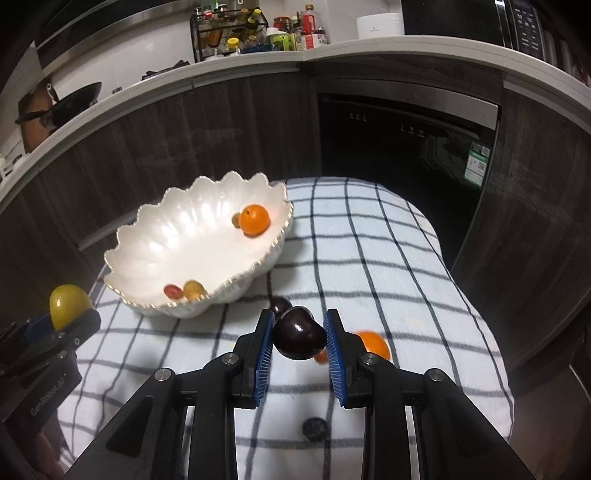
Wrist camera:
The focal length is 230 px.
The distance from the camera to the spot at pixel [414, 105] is 15 in.
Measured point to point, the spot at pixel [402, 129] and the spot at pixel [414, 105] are 3 in apart.
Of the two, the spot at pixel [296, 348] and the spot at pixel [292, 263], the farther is the spot at pixel [292, 263].
